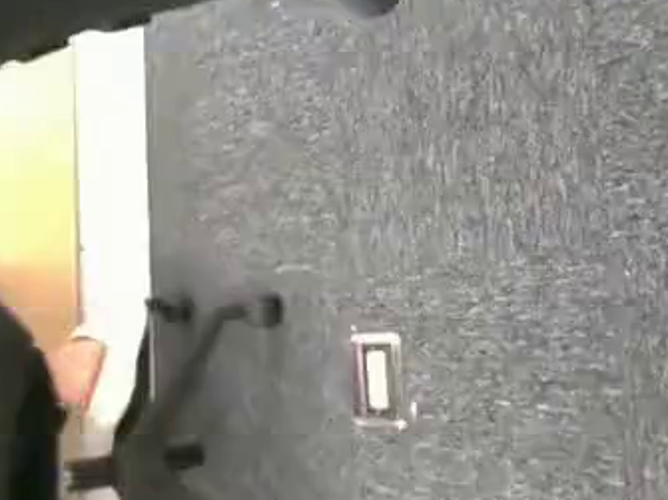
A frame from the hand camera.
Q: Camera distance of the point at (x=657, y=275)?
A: Its depth is about 56.1 centimeters.
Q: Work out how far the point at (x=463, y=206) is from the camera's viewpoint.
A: Depth: 72.7 centimeters.
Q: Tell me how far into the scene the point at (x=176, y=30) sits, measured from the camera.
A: Somewhere near 120.0 centimeters.
